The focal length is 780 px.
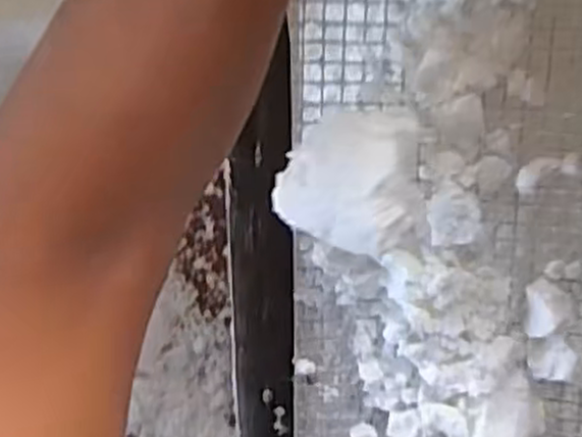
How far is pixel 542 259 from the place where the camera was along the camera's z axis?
40.5cm

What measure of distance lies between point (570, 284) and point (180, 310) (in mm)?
335

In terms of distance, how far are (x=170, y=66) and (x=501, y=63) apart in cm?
18.1

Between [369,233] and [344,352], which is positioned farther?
[344,352]

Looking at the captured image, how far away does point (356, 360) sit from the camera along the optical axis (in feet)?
1.43

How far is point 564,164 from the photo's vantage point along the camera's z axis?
1.262ft

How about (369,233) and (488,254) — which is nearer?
(369,233)

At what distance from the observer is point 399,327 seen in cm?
41.1

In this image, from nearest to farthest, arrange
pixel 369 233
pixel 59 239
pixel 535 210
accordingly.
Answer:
pixel 59 239
pixel 369 233
pixel 535 210

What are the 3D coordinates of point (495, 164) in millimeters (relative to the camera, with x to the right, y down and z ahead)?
(104, -27, 389)

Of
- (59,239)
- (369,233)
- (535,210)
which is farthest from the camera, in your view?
(535,210)

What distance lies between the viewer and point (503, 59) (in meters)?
0.37

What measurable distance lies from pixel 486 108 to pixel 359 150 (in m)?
0.08

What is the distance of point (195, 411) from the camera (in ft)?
2.13

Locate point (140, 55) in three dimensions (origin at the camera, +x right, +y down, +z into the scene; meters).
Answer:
(-0.048, -0.052, 0.252)

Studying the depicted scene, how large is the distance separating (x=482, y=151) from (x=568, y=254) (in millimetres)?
71

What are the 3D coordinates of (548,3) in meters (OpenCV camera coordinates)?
(0.125, -0.104, 0.367)

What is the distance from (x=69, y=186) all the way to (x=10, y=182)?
1.7 cm

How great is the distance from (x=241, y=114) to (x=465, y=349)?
0.624 ft

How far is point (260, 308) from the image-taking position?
0.42m

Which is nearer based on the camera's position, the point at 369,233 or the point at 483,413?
the point at 369,233

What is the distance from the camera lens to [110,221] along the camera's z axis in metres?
0.25

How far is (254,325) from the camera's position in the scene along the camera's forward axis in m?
0.42
